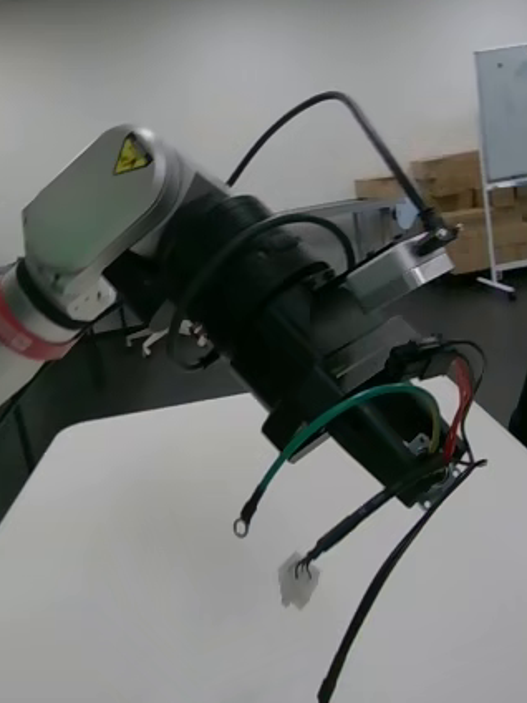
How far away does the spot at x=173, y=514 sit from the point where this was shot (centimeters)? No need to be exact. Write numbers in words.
Eighty-six centimetres
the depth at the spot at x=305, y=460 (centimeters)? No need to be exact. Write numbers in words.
Ninety-five centimetres
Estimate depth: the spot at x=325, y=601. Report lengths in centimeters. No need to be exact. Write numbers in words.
Sixty-five centimetres
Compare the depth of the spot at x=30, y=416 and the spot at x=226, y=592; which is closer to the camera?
The spot at x=226, y=592
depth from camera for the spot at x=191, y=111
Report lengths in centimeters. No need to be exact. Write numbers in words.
Four hundred sixty-four centimetres
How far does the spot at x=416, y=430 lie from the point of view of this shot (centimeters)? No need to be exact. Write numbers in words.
Thirty-six centimetres
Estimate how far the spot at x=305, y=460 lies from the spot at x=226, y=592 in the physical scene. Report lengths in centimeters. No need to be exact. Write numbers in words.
Thirty centimetres
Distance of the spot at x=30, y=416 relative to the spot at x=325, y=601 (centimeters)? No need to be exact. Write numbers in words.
Three hundred thirty-five centimetres
